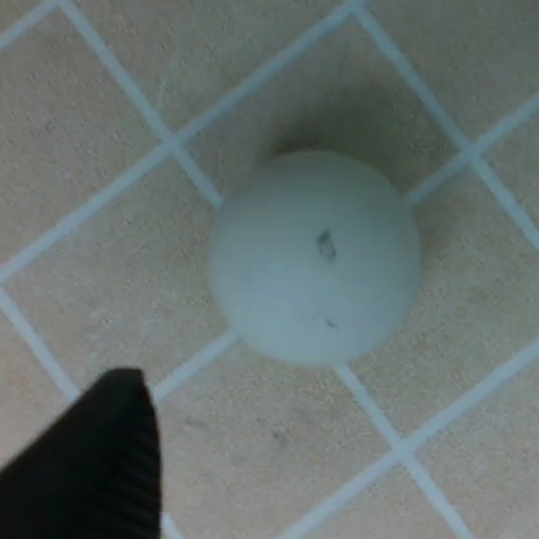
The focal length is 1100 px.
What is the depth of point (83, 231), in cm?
22.5
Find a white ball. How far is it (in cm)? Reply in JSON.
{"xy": [314, 249], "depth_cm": 18.4}
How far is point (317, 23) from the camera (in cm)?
22.3
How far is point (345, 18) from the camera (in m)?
0.22
